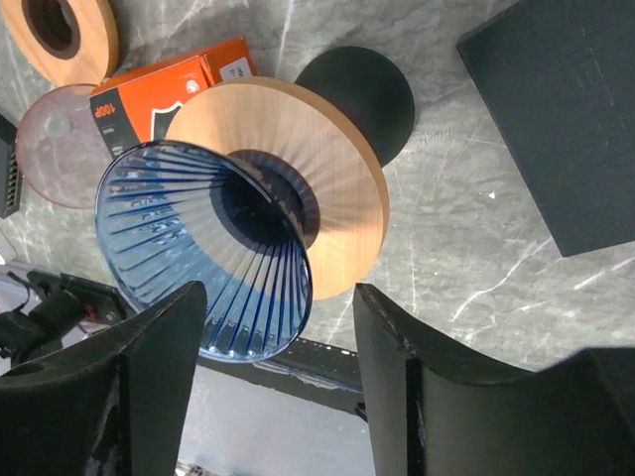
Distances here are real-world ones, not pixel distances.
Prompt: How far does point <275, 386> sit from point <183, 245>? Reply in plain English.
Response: It comes to 42.4 centimetres.

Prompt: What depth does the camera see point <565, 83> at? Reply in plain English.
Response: 23.8 centimetres.

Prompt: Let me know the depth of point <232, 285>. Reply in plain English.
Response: I'd say 20.9 centimetres.

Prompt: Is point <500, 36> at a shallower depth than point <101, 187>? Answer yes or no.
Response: no

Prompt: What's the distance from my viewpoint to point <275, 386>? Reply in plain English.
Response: Roughly 57.8 centimetres.

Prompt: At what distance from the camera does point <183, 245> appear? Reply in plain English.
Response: Roughly 20.2 centimetres from the viewpoint.

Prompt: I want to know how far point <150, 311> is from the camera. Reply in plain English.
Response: I'd estimate 10.9 centimetres.

